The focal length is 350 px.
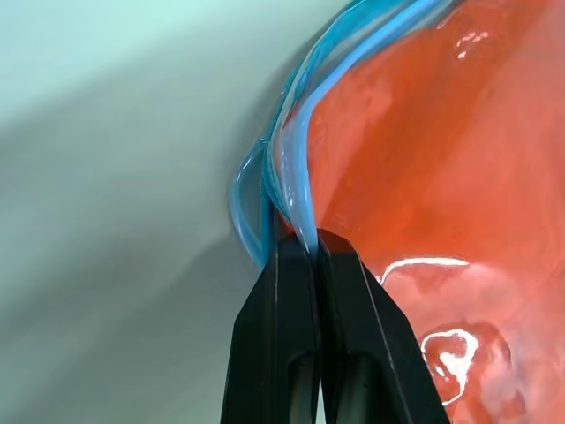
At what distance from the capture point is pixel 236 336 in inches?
2.46

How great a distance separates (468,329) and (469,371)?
1.6cm

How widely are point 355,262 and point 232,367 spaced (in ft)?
0.106

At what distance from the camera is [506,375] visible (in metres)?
0.142

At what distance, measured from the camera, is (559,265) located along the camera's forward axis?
0.154m

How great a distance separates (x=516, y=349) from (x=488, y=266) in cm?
3.8

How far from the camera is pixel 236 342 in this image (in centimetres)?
6.2

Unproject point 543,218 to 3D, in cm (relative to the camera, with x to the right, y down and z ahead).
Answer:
(12.0, 0.3, 15.5)

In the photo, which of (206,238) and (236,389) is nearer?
(236,389)

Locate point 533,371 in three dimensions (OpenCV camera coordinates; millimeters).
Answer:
(108, 67, 145)

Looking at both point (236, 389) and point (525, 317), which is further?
point (525, 317)

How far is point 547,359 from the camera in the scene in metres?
0.146

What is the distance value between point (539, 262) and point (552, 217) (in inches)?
0.86

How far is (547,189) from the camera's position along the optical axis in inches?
6.14

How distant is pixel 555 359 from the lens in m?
0.146

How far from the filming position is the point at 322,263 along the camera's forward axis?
0.074 m

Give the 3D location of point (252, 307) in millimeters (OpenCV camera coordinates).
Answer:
(-5, 18, 65)

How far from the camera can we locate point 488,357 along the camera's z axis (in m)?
0.141
